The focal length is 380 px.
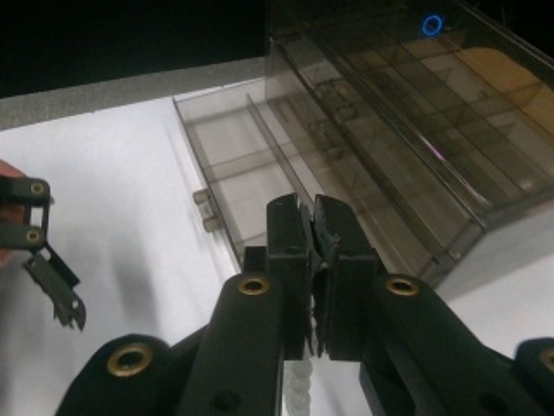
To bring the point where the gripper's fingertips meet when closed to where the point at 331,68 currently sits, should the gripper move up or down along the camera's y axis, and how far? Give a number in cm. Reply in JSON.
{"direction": "up", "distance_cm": 9.5}

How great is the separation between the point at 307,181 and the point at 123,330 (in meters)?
0.169

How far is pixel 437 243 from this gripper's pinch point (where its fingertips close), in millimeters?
108

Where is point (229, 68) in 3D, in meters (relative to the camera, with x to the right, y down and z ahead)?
(-0.160, -0.466, 1.251)

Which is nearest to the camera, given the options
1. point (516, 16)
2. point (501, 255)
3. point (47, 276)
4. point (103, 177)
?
point (47, 276)

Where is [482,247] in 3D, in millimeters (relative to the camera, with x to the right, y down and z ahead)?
(92, 18, 171)

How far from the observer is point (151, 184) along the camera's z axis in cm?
29.4

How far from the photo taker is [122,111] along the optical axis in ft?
1.122

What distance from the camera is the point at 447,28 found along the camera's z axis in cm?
29.8

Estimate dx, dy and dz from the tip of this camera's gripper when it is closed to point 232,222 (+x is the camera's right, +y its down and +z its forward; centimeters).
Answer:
(-3.8, 0.2, 16.3)

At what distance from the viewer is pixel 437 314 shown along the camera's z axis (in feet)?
0.214

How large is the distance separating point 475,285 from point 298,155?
0.162 metres

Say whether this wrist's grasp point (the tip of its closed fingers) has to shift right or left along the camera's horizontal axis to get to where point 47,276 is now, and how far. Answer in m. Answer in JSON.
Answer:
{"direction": "left", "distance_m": 0.109}

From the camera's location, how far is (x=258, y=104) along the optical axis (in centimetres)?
35.2

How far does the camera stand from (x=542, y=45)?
112.0cm

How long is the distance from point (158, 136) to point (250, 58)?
1016 mm

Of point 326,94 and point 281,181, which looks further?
point 281,181

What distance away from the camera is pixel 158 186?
29.3 cm

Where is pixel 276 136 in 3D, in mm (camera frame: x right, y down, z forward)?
(-1, -63, 330)

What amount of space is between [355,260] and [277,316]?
2.2 cm

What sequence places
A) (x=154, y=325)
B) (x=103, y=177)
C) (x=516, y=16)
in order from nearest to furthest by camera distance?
(x=154, y=325), (x=103, y=177), (x=516, y=16)

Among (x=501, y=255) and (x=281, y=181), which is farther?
(x=281, y=181)

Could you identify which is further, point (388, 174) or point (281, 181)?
point (281, 181)

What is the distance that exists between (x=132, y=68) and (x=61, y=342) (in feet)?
3.560

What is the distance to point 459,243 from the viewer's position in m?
0.176

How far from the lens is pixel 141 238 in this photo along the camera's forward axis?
265 mm

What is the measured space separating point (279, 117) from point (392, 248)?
0.535ft
